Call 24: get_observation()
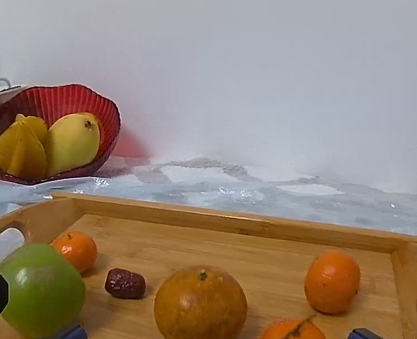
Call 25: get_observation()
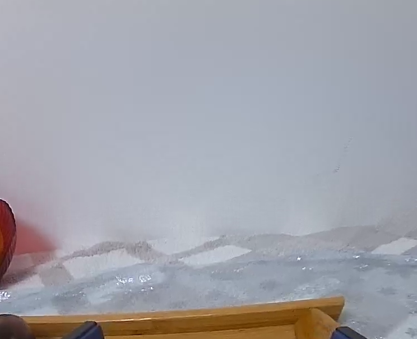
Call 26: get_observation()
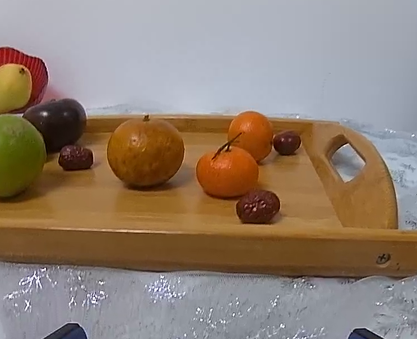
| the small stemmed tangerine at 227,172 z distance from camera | 27 centimeters |
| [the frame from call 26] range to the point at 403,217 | 27 centimeters |
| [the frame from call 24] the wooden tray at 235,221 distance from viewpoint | 37 centimeters |
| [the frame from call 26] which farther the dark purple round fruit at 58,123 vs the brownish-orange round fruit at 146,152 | the dark purple round fruit |
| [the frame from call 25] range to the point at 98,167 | 63 centimeters |
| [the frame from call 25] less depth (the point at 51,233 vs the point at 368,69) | the point at 368,69 |
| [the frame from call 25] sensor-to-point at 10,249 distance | 52 centimeters |
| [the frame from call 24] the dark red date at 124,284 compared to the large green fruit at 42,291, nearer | the large green fruit |
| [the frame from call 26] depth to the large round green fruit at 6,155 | 26 centimeters |
